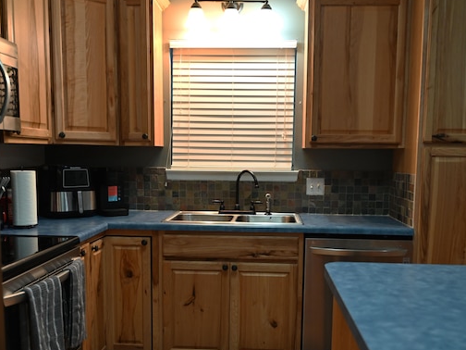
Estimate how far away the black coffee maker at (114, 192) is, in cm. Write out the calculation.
Edges: (111, 169), (113, 216)
True size ≈ 29.1 cm
Size in pixels = √((113 - 111)² + (216 - 169)²) = 47 px
Focal length ≈ 490 px
Distance = focal length · true size / size in pixels = 490 · 29.1 / 47 = 303.4 cm
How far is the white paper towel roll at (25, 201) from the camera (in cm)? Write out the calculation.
Edges: (22, 170), (25, 227)
True size ≈ 28.8 cm
Size in pixels = √((25 - 22)² + (227 - 170)²) = 57 px
Distance = focal length · true size / size in pixels = 490 · 28.8 / 57 = 247.6 cm
